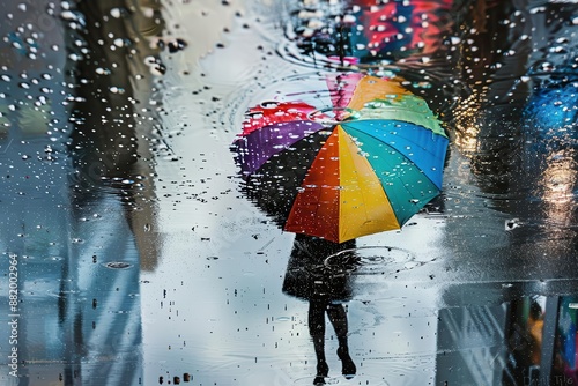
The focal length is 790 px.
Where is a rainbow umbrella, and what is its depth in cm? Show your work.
Position in the image: (342, 160)
Edges: (241, 169), (446, 146)
Size in pixels = sqrt((446 - 241)**2 + (169 - 146)**2) = 206 px
Actual size ~ 100.0 cm
Depth = focal length * actual size / size in pixels = 790 * 100.0 / 206 = 383.5 cm
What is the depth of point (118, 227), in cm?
444.6
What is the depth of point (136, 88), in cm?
316.6
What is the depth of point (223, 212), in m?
4.32
